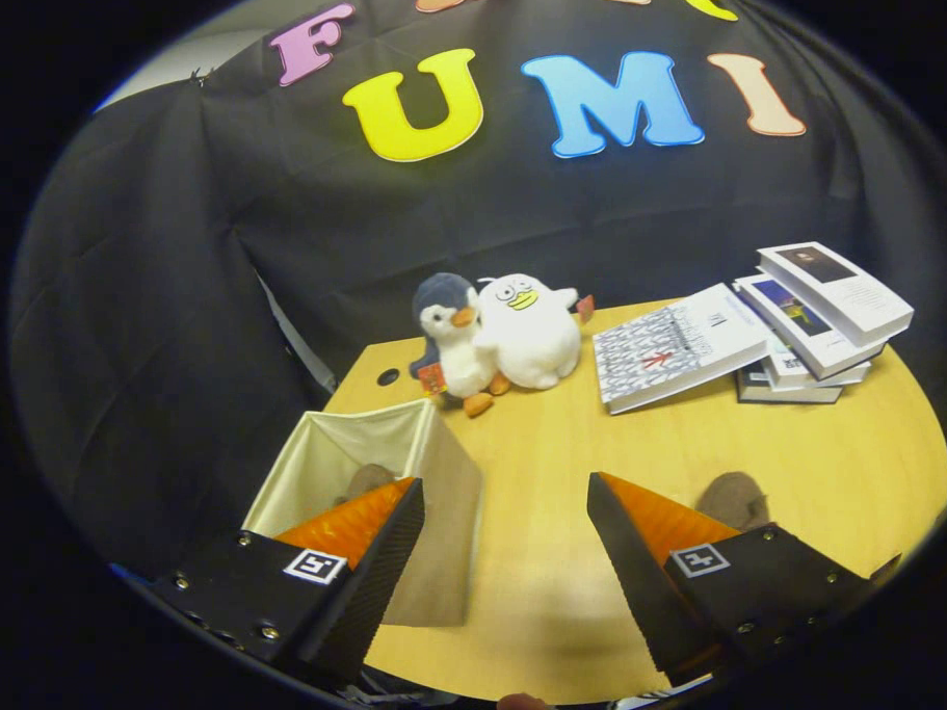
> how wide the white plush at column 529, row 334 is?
About 5.8 inches.
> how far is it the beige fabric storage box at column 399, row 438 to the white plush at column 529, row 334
About 9.3 inches.
